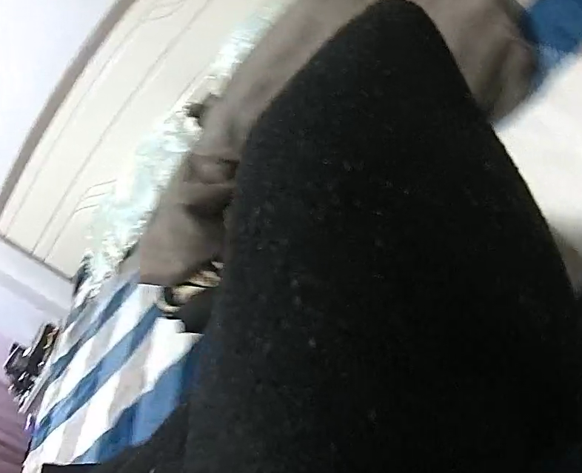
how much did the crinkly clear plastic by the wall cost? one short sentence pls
I can't tell its price from a photo.
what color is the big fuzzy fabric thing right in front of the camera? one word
Black
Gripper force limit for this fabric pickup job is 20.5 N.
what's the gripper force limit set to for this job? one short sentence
The gripper force limit is 20.5 N.
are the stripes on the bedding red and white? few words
No, they're blue, white and grey.
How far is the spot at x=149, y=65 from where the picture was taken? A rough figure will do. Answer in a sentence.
From the viewpoint of this photo, the spot at x=149, y=65 is 159 centimetres away.
